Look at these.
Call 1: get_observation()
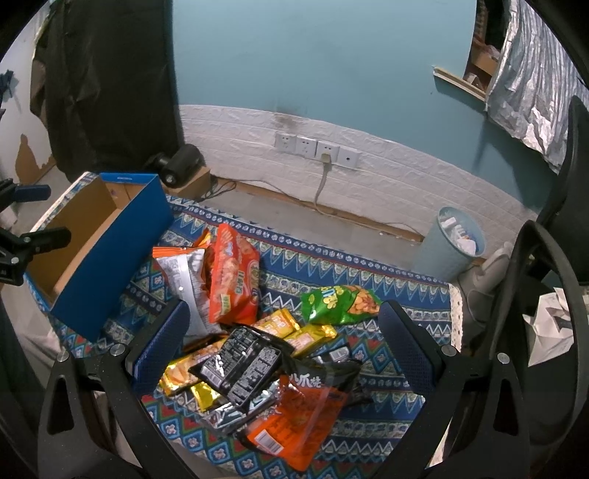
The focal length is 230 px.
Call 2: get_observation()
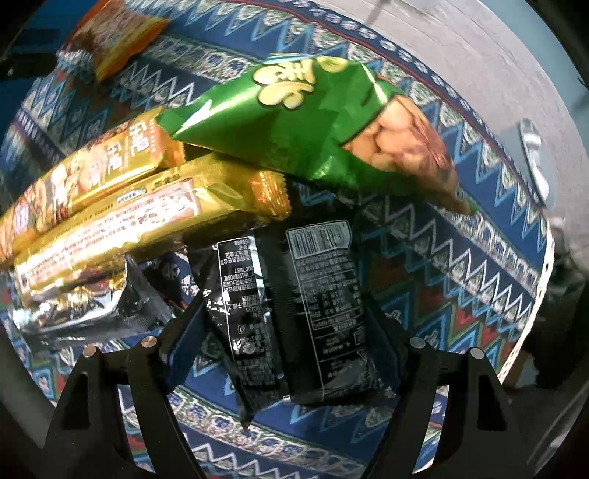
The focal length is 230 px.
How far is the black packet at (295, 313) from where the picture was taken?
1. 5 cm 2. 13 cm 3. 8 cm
3
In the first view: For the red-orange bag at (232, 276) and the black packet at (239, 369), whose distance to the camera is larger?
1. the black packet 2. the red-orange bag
2
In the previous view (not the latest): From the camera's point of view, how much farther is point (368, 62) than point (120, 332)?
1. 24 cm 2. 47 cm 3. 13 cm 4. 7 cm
1
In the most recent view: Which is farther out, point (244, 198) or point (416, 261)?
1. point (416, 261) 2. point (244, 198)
1
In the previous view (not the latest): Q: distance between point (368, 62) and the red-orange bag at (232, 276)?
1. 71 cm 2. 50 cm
1
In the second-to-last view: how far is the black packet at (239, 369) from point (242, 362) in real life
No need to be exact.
1 cm
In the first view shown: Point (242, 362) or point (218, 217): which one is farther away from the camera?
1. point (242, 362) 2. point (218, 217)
2
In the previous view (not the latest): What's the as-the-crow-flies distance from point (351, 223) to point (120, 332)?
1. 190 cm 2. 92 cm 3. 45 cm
2
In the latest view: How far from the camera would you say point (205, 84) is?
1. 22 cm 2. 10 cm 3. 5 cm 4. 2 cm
2
